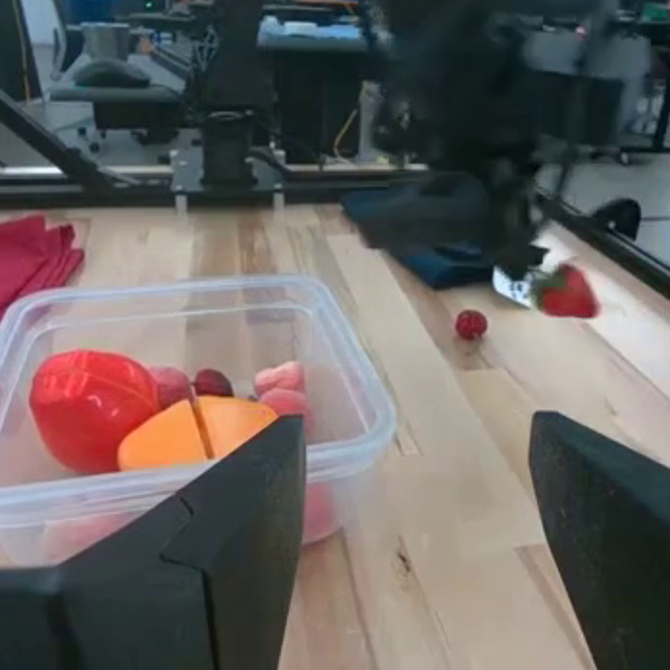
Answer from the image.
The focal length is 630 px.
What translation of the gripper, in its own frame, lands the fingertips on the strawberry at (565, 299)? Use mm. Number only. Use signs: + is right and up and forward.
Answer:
[112, -60, 263]
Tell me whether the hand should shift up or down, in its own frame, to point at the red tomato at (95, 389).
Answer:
down
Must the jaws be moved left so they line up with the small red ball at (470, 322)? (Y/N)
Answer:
N
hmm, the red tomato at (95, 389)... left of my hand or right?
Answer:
left
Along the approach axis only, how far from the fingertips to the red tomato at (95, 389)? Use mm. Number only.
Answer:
166
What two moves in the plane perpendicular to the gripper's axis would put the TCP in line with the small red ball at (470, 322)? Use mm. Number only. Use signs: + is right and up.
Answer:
[69, -100]
